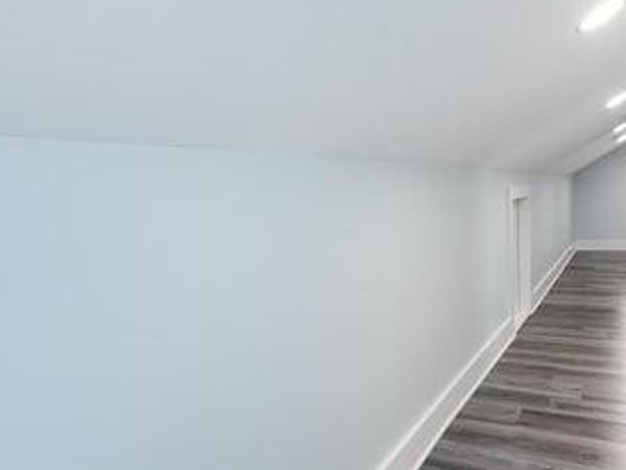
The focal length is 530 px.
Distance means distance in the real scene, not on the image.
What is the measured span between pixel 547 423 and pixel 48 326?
2842 millimetres

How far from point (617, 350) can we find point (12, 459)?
437 centimetres

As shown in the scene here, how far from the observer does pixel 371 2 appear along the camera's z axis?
108 cm

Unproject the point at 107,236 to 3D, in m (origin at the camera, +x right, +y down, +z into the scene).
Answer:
(-0.44, 0.00, 1.19)

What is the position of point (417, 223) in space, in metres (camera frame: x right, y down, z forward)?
(0.53, -0.07, 2.63)

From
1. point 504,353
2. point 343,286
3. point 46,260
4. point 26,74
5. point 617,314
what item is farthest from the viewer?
point 617,314

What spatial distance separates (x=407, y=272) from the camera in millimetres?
2545

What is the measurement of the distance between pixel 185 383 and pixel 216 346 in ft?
0.42

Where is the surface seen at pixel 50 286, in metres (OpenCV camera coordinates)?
(-0.50, 0.09, 1.09)

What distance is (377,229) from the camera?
2.25m

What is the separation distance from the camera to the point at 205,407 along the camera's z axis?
56.7 inches

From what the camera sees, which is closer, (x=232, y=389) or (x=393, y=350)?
(x=232, y=389)

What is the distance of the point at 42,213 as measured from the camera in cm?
107

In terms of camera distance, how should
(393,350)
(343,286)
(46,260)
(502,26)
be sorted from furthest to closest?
1. (393,350)
2. (343,286)
3. (502,26)
4. (46,260)

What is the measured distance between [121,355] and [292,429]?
73 cm

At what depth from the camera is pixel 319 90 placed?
1.34 metres

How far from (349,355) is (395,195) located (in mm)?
749

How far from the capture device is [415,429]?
8.84 ft

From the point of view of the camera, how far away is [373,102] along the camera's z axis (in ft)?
5.15

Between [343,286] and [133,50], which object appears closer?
[133,50]

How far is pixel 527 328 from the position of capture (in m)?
4.91

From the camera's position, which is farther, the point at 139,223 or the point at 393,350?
the point at 393,350

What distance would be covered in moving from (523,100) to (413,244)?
0.87 meters
